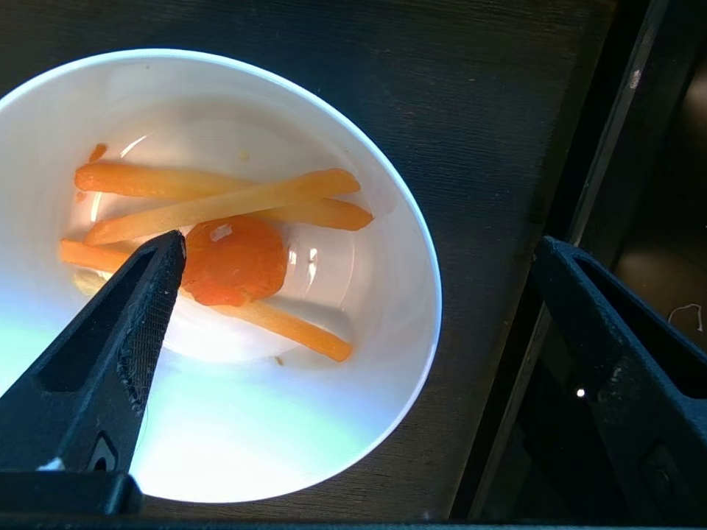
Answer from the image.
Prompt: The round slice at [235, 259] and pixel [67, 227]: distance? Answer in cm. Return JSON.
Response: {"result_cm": 5.1}

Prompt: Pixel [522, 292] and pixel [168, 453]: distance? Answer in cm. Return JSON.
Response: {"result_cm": 12.0}

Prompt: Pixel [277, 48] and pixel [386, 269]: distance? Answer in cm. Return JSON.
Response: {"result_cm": 6.8}

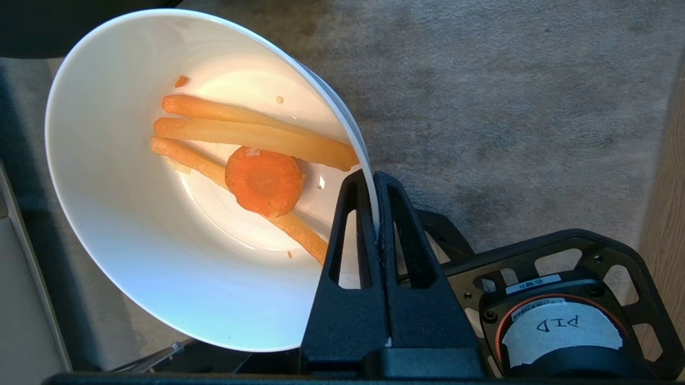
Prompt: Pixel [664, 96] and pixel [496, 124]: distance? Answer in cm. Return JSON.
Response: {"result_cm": 28.8}

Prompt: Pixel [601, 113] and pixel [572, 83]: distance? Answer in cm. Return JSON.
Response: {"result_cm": 8.3}

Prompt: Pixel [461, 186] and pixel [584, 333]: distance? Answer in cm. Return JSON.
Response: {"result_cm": 58.7}

